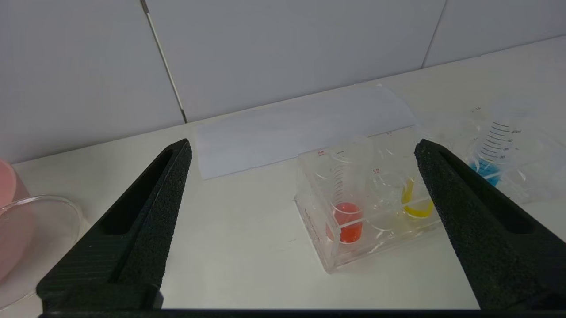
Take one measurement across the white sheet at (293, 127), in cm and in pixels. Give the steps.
Physical size ≈ 30.7 cm
Opposite edges: (198, 153), (400, 99)
Size in the image = sqrt((400 - 198)^2 + (153 - 99)^2) = 209 px
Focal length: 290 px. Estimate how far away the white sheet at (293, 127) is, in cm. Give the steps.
Distance from the camera = focal length * physical size / size in the image = 290 * 30.7 / 209 = 42.6 cm
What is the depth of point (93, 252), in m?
0.067
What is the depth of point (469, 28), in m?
0.464
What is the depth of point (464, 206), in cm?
8.6
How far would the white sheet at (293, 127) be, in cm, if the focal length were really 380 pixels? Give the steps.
Distance from the camera = focal length * physical size / size in the image = 380 * 30.7 / 209 = 55.8 cm
